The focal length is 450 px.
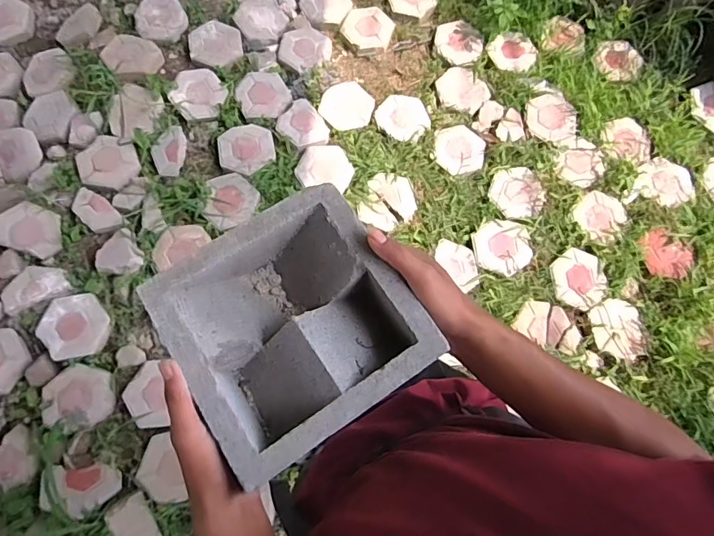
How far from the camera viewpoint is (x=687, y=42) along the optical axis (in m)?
1.61

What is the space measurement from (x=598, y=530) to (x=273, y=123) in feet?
5.46

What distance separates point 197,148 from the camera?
1.69 meters

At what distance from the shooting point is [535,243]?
1584mm

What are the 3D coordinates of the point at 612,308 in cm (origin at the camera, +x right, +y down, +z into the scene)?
(88.9, 13.7, 156.6)

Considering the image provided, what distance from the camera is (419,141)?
1691 mm

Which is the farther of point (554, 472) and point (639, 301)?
point (639, 301)

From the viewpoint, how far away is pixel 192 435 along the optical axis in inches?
14.47

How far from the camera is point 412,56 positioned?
5.957ft

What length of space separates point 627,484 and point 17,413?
5.589 feet

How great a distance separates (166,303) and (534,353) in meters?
0.33

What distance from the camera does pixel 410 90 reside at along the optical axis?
1785mm

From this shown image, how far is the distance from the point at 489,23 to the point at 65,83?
164.5 cm

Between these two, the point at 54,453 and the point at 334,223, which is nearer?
the point at 334,223

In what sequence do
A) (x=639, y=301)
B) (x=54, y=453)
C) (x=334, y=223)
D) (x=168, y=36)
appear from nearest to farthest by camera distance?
1. (x=334, y=223)
2. (x=54, y=453)
3. (x=639, y=301)
4. (x=168, y=36)

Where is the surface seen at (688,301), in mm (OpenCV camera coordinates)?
(1151, 115, 1559)

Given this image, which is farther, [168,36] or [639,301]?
[168,36]

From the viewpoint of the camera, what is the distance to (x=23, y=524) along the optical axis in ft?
4.18

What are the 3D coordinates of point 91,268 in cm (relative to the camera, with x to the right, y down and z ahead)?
(-89.8, -0.3, 155.4)

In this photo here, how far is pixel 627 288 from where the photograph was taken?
158.3 cm

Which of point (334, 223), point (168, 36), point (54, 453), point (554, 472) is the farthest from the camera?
point (168, 36)

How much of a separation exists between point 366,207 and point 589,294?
0.84 meters

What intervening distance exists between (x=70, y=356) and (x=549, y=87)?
1.95 metres
